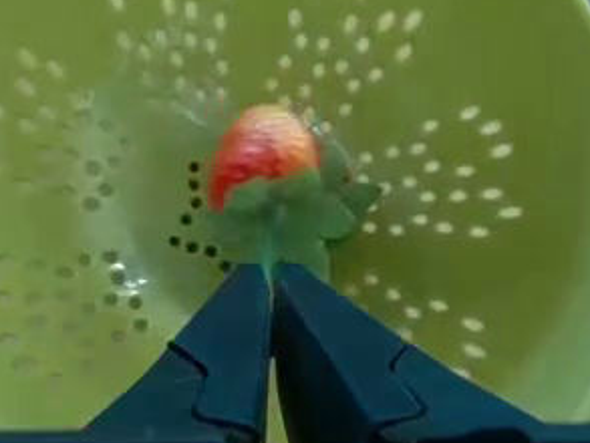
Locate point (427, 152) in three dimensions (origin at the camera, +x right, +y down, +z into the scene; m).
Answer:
(0.035, -0.019, 0.178)

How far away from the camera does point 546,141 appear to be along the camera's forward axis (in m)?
0.154

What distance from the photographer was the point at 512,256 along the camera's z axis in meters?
0.159

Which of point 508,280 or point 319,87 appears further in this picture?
point 319,87

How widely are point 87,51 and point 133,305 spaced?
0.216 ft

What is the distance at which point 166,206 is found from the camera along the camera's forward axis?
17.4 cm

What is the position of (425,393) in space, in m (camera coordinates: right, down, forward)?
(0.013, 0.017, 0.068)

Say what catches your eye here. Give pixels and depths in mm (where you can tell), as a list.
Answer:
- red strawberry (260, 156)
- green colander (244, 71): 182 mm

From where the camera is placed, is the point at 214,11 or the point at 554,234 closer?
the point at 554,234

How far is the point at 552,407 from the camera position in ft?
0.409

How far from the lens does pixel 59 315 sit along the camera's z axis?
147mm

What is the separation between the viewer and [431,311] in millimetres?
169

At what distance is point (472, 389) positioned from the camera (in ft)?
0.227

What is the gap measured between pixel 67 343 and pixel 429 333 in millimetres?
87

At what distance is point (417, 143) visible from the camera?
0.179m

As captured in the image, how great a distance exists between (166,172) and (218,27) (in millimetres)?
42

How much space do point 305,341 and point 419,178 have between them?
10.4cm
